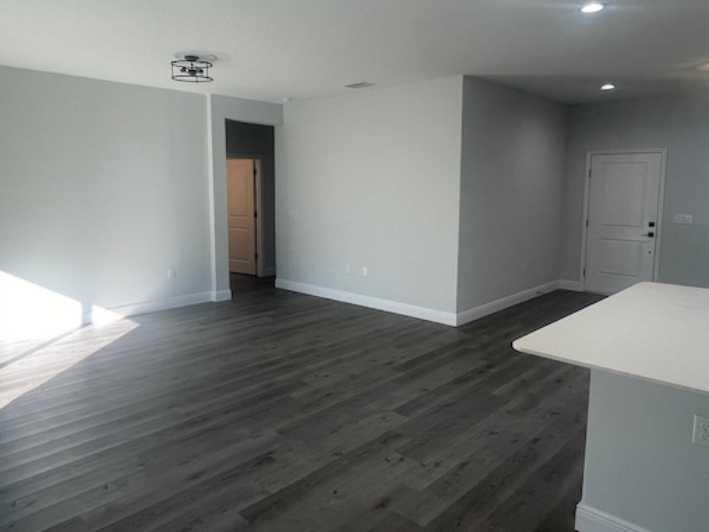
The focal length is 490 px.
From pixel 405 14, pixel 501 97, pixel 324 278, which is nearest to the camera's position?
pixel 405 14

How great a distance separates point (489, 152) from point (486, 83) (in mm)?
747

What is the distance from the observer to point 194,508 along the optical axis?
2327mm

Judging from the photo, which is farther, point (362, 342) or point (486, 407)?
point (362, 342)

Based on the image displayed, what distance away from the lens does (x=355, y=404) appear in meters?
3.45

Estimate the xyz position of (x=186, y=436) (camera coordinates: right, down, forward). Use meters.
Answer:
(-1.02, 1.03, 3.00)

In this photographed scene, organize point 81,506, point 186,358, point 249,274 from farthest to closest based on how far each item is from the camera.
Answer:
1. point 249,274
2. point 186,358
3. point 81,506

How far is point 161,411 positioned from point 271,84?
12.1 feet

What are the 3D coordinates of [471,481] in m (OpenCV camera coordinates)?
(0.59, 1.10, 2.58)

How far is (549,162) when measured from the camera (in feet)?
22.0

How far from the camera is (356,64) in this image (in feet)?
14.7

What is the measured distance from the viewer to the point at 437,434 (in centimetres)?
305

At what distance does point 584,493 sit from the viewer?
85.5 inches

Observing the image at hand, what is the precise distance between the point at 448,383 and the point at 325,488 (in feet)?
5.26

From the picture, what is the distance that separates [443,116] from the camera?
517cm

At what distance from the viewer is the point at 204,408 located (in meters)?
3.37

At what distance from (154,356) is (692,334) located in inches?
156

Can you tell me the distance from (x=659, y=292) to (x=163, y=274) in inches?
202

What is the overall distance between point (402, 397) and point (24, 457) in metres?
2.34

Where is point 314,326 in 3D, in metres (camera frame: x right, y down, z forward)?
(-0.44, 0.65, 5.39)

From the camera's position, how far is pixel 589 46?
13.0ft

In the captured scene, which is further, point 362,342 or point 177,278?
point 177,278
